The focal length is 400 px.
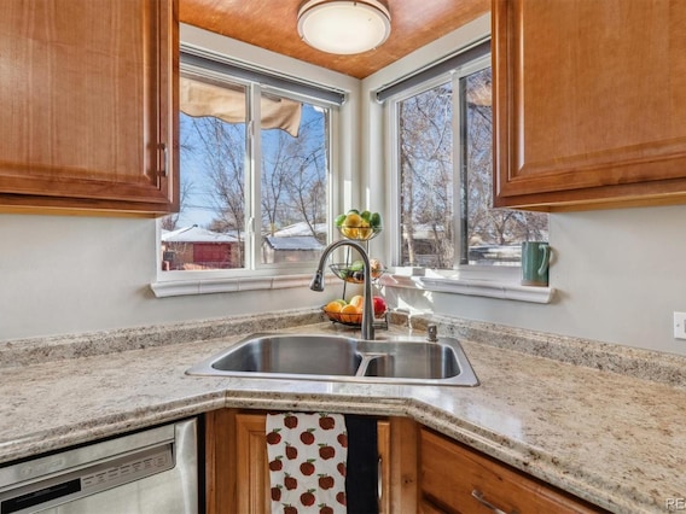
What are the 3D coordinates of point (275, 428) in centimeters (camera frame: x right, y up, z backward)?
(-17, -44, -105)

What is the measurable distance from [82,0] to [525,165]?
1.33 m

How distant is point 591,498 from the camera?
64cm

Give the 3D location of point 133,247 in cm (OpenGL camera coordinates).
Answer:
(-77, 3, -152)

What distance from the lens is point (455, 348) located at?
1448mm

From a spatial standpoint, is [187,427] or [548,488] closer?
[548,488]

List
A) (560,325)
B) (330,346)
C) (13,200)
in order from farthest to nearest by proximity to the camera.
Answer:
(330,346)
(560,325)
(13,200)

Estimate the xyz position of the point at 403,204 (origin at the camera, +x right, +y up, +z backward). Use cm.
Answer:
(32, 28, -210)

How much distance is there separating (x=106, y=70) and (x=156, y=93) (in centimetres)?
13

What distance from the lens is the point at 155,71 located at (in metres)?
1.26

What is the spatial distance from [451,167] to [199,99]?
117cm

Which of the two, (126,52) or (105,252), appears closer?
(126,52)

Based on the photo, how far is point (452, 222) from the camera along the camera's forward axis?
1.84m

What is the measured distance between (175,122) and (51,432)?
0.93 metres

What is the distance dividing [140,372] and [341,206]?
1.28 meters

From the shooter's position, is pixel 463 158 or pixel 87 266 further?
pixel 463 158

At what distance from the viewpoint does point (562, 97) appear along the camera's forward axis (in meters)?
1.03

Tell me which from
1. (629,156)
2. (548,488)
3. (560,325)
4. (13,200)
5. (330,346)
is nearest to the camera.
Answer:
(548,488)

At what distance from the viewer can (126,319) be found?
1.50 meters

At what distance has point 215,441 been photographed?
3.57 ft

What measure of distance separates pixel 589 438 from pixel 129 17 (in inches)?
63.1

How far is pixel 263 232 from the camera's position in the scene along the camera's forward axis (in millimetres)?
1961

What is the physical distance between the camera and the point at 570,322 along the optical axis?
1.30 meters
